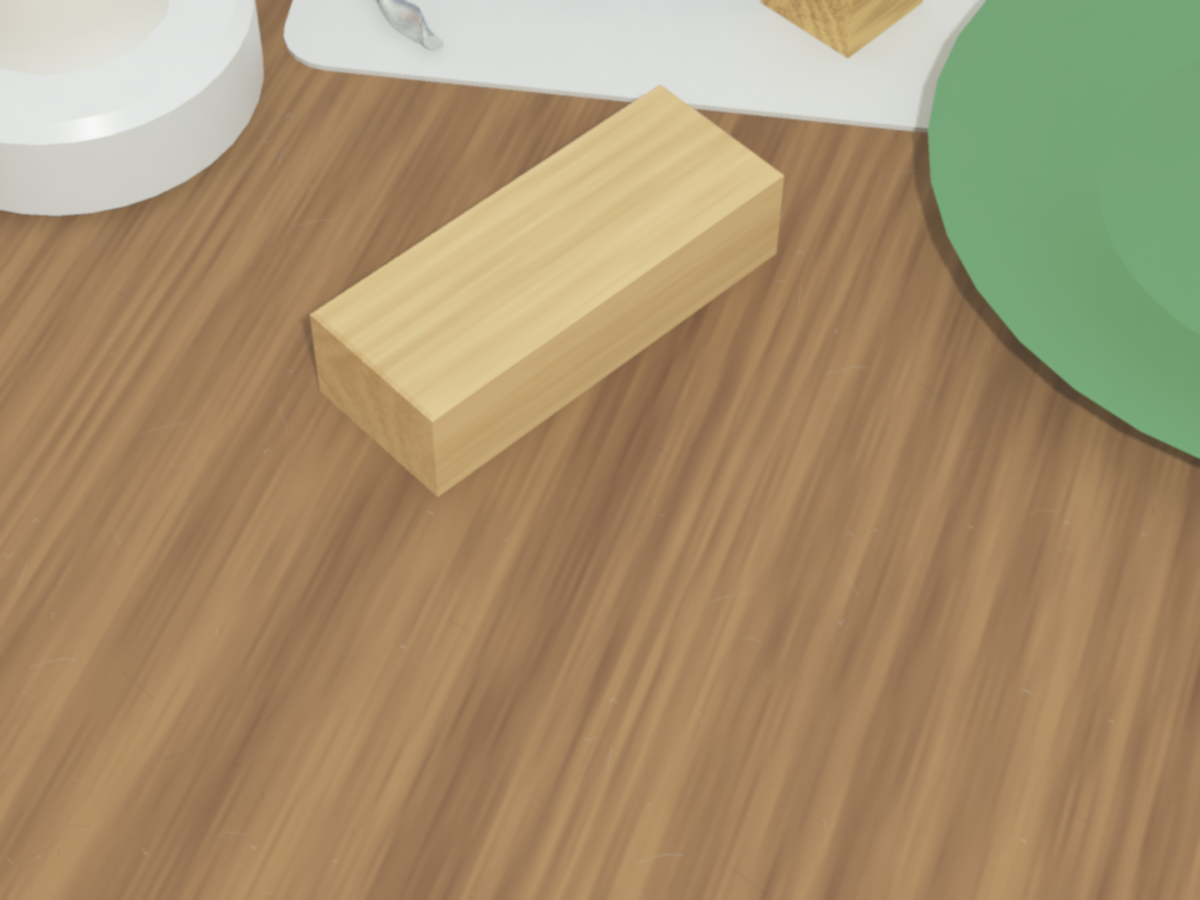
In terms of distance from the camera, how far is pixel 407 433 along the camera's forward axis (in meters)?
0.592

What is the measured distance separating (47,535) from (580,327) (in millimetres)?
141

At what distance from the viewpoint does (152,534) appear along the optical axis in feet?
1.949

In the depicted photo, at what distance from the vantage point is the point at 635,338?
2.047 feet

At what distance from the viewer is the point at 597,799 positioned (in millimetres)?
549

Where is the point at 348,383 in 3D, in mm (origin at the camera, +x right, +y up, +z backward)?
(-63, 17, -603)

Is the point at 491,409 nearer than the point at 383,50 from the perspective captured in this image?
Yes

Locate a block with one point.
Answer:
(546, 287)

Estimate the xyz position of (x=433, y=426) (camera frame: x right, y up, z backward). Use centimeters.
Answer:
(-4.0, 0.6, -57.8)

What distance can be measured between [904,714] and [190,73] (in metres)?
0.256

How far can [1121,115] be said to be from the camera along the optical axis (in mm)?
679

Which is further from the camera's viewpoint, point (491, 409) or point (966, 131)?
point (966, 131)

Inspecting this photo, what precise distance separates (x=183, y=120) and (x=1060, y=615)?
0.872 feet

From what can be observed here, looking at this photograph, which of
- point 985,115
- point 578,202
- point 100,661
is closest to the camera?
point 100,661

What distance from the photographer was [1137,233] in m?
0.651

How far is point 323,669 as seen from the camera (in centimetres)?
57.0

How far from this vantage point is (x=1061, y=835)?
545mm

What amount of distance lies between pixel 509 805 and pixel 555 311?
0.126 metres
